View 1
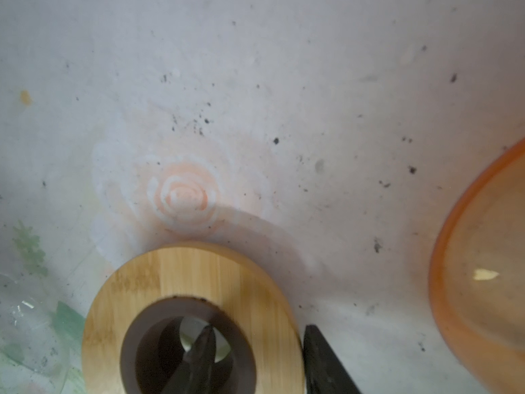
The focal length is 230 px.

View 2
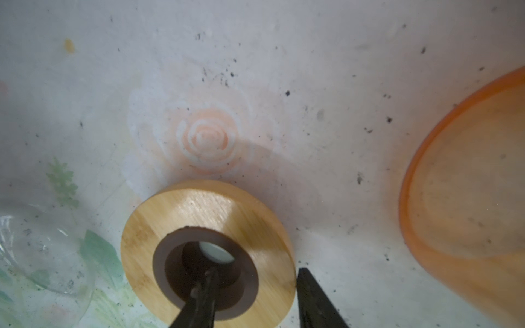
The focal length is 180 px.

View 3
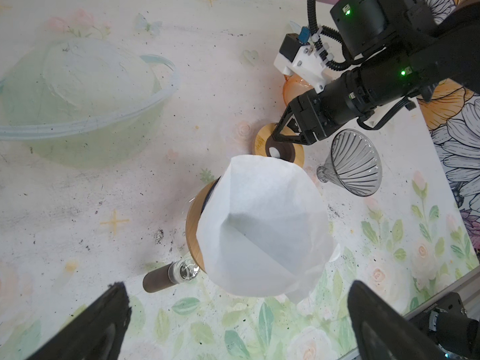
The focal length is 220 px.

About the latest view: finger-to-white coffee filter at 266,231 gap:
128 millimetres
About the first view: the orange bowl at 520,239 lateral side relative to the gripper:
right
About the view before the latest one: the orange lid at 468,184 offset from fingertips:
110 millimetres to the right, 40 millimetres up, 20 millimetres forward
